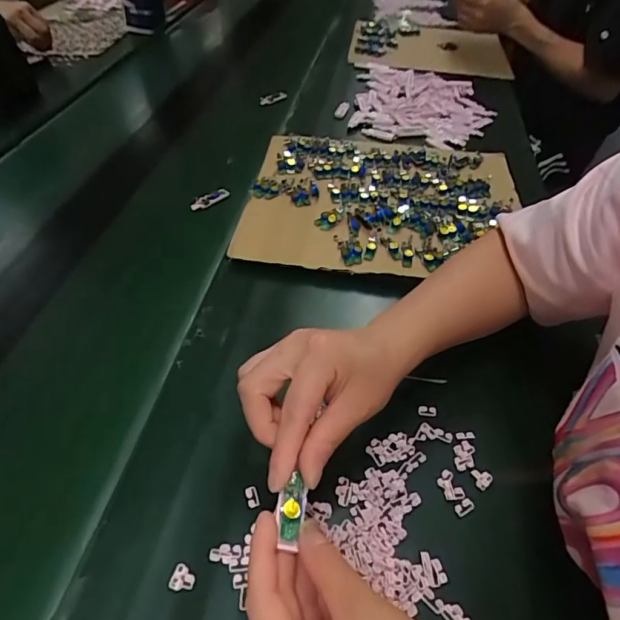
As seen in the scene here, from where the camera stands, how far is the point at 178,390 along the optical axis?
15.87 inches

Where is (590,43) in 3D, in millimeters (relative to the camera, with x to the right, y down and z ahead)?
(540, -513, 889)

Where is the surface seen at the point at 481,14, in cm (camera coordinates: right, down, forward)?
(37.4, -64.7, 100.8)

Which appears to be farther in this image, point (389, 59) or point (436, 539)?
point (389, 59)

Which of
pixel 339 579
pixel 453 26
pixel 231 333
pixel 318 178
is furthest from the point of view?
pixel 453 26

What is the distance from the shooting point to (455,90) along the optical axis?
907mm

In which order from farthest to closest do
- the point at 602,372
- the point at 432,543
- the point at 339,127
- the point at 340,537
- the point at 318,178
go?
1. the point at 339,127
2. the point at 318,178
3. the point at 432,543
4. the point at 340,537
5. the point at 602,372

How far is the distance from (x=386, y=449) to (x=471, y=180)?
17.03 inches

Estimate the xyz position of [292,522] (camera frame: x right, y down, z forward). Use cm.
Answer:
(-1.0, 11.9, 25.9)

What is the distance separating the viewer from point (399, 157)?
2.228ft

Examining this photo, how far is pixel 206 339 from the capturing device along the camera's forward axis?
0.45 meters

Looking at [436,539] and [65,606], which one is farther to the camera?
[436,539]

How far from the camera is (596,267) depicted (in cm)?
32.0

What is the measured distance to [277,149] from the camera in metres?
0.68

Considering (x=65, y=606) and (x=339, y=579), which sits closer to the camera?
(x=339, y=579)

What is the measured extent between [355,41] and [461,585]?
111.7 cm

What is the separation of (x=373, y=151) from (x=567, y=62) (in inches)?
22.22

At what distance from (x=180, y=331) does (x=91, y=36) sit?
101.3 cm

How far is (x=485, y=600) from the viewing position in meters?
0.37

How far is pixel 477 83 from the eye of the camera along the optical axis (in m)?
0.93

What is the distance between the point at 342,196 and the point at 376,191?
0.05 meters

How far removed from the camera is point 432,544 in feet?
1.29

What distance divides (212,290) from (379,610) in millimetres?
347
